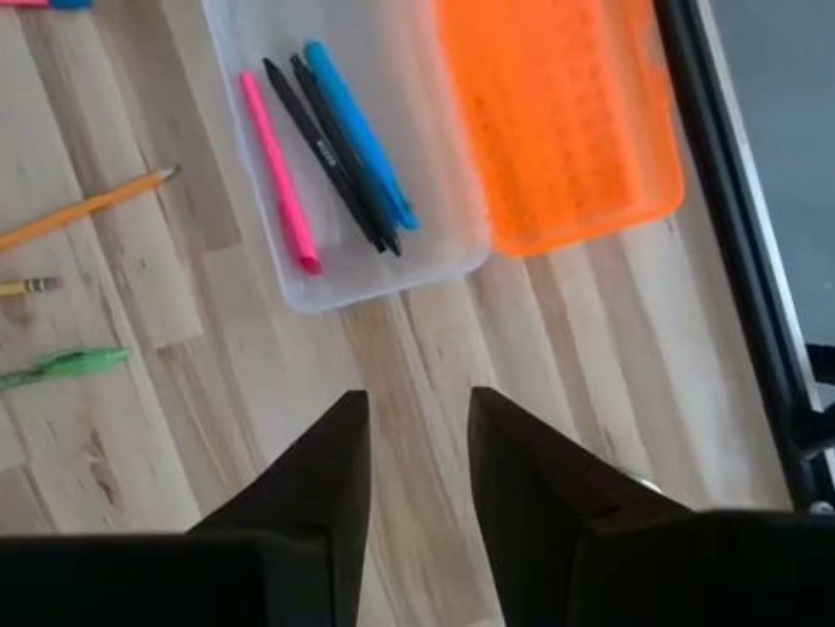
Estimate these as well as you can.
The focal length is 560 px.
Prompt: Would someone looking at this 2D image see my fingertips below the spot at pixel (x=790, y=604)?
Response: No.

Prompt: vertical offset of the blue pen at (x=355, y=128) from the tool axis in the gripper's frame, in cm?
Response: Shift 4.0 cm up.

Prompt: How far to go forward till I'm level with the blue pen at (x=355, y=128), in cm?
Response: Approximately 28.2 cm.

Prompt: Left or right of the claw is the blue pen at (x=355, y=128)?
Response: Left, no doubt.

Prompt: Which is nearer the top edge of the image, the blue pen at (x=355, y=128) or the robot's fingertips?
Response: The blue pen at (x=355, y=128) is closer to the top edge than the robot's fingertips.

